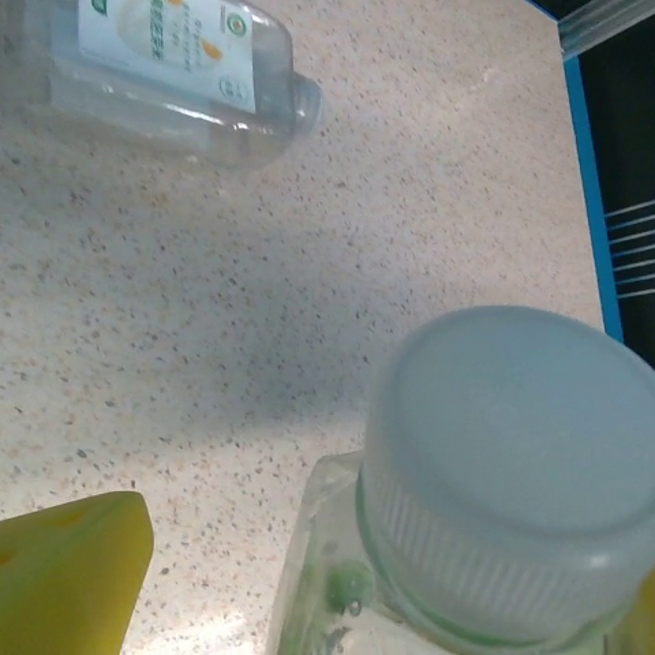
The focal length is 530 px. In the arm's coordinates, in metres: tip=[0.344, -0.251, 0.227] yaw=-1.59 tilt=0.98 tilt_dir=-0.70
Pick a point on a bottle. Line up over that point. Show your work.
Bottle: pixel (191, 75)
Spot straight below the gripper: (67, 474)
Error right in the picture ≈ 0.018 m
Error up in the picture ≈ 0.192 m
Picture right, in the arm's axes = (cos(yaw), sin(yaw)) = (cos(-1.59), sin(-1.59)) = (-0.019, -1.000)
Picture up, in the arm's axes = (-sin(yaw), cos(yaw)) = (1.000, -0.019)
Move = error right × picture right + error up × picture up = 0.018 × (-0.019, -1.000) + 0.192 × (1.000, -0.019) = (0.192, -0.022) m
Goal = tip + move = (0.344, -0.251) + (0.192, -0.022) = (0.536, -0.273) m
Length of the move = √(0.192² + (-0.022)²) = 0.193 m
Lined up already (within 0.02 m)? 0.193 ≥ 0.02, so no
